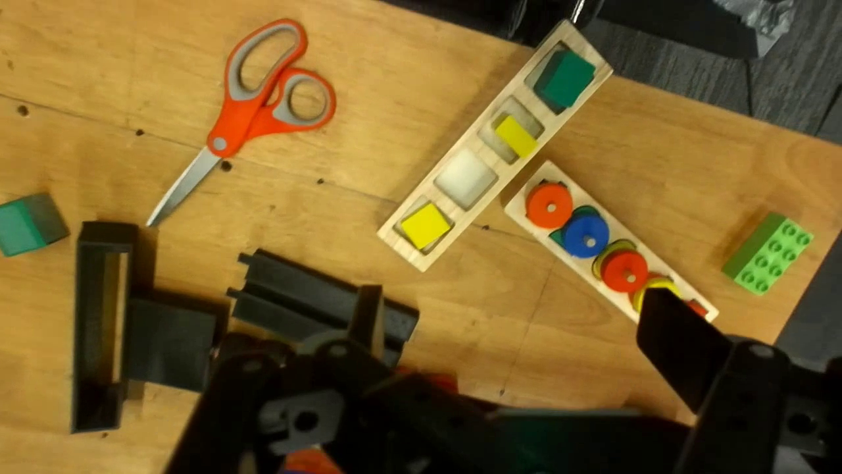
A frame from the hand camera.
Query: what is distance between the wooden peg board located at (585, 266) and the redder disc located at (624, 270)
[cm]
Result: 3.1 cm
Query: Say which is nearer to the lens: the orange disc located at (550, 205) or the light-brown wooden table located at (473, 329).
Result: the orange disc
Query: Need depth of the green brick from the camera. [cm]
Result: 39.6 cm
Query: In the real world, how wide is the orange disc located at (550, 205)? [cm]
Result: 3.8 cm
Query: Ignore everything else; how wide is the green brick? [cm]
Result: 3.9 cm
